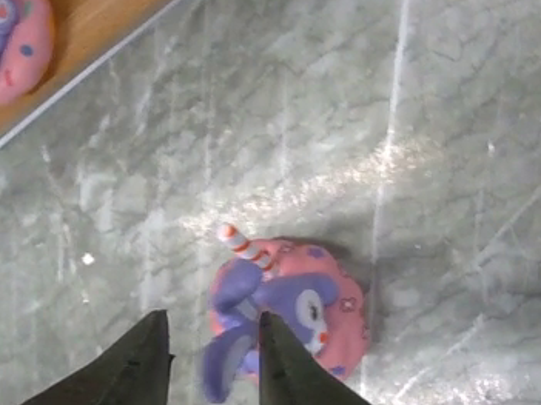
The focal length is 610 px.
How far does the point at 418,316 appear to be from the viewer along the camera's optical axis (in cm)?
21.6

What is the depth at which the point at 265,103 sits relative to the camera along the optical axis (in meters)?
0.239

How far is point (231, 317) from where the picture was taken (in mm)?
172

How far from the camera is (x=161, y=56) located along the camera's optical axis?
26.1 centimetres

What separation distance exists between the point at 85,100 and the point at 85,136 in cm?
1.6

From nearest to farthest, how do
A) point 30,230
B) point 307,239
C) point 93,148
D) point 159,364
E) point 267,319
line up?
1. point 159,364
2. point 267,319
3. point 307,239
4. point 93,148
5. point 30,230

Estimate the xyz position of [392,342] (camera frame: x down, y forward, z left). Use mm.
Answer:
(51, 221, -44)

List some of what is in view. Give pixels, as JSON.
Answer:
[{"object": "pink toy", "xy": [292, 311]}]

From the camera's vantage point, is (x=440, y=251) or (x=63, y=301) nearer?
(x=440, y=251)

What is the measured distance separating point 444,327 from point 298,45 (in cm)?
11.6

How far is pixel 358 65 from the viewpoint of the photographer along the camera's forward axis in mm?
223

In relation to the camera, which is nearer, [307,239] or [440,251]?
[440,251]

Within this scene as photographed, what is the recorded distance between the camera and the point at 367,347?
0.220 metres

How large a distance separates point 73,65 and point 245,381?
15.6 cm

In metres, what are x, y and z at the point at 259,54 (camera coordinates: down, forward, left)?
(-0.057, 0.240, 0.005)

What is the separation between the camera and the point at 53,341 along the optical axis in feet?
0.983

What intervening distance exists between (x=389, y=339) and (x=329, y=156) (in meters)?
0.071

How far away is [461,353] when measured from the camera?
21.0 centimetres
